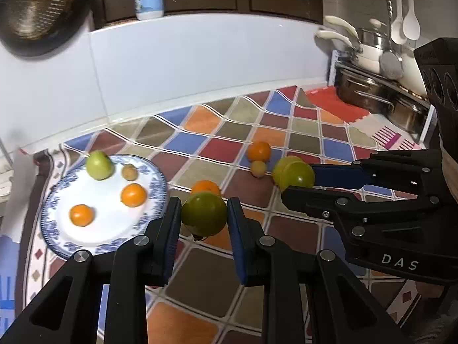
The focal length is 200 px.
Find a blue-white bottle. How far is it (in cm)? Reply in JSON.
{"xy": [148, 4], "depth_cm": 31.9}
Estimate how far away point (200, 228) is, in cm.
11.3
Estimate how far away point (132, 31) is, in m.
0.331
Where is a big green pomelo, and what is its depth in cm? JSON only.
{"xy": [205, 212], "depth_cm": 11.3}
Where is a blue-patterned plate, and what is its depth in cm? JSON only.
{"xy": [115, 224], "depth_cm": 24.4}
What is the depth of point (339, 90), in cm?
56.5
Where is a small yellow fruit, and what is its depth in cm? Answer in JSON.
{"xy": [258, 167], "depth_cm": 29.9}
